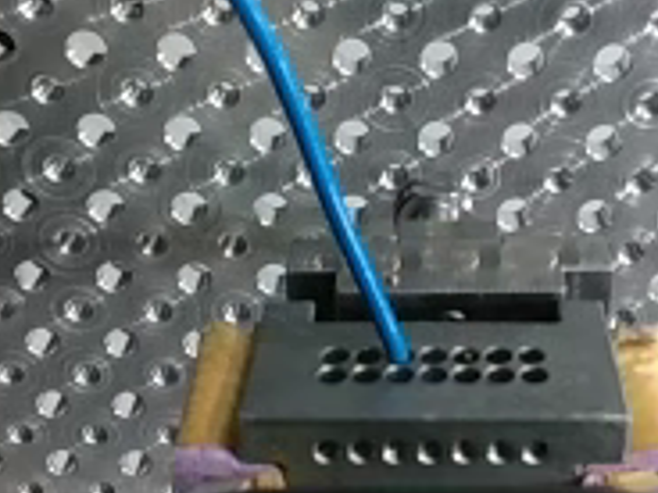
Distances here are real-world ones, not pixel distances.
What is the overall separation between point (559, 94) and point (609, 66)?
13mm

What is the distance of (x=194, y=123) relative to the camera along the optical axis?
0.849 feet

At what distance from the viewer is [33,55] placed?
0.251 m

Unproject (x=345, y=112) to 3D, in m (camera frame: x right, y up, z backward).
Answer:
(0.004, 0.032, -0.252)

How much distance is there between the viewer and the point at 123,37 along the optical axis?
0.810ft

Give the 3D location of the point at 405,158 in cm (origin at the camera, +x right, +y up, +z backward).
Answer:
(1.8, 2.1, -25.7)

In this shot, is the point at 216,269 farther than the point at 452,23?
Yes

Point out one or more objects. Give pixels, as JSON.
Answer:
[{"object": "blue cable", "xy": [269, 55]}, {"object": "black connector", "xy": [430, 398]}]

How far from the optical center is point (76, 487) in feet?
1.033

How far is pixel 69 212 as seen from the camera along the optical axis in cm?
27.1

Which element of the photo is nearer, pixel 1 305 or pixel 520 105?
pixel 520 105

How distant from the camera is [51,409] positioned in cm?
30.4

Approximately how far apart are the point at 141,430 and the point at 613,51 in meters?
0.162

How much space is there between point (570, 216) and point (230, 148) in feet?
0.277

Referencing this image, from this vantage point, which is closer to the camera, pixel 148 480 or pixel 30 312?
pixel 30 312

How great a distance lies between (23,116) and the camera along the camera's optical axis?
0.849 feet

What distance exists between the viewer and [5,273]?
0.281m

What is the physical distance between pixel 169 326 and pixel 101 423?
0.128 ft
